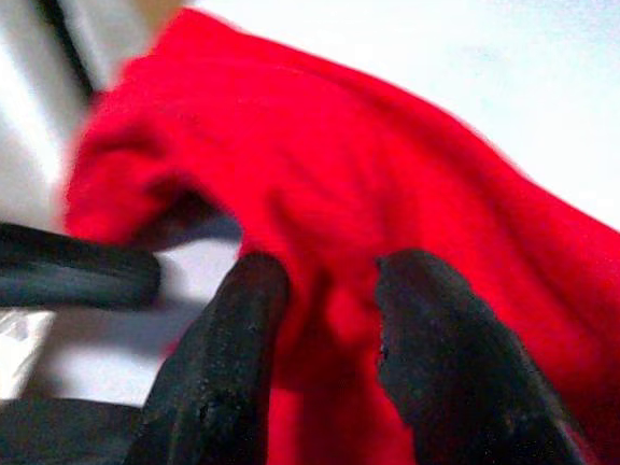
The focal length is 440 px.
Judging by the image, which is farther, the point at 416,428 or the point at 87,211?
the point at 87,211

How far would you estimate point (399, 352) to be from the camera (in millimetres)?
82

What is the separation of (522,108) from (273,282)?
16.9cm

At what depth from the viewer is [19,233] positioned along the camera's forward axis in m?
0.10

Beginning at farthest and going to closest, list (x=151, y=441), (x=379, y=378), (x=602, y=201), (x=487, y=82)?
(x=487, y=82)
(x=602, y=201)
(x=379, y=378)
(x=151, y=441)

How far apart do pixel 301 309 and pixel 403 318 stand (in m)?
0.03

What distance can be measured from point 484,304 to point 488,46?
21.0 cm

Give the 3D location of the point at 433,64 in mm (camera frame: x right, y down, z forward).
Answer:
(64, -87, 222)

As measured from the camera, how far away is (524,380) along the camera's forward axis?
61 mm

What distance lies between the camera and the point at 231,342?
0.07 m

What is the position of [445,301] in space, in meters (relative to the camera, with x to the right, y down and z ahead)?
(0.023, 0.012, 0.075)

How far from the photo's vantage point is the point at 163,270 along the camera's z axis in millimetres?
103

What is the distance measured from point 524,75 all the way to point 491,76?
0.02 metres

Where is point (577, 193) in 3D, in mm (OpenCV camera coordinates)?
(97, -14, 157)

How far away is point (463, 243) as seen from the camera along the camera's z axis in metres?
0.13

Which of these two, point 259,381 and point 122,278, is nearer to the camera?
point 259,381

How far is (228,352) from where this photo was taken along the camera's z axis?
2.52 inches

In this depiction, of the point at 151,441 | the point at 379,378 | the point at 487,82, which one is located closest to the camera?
the point at 151,441

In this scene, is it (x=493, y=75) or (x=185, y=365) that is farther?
(x=493, y=75)

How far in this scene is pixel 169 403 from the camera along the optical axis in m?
0.06

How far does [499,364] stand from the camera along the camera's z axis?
0.06 metres

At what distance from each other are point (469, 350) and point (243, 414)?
3.5 centimetres

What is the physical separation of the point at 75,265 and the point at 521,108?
0.20m
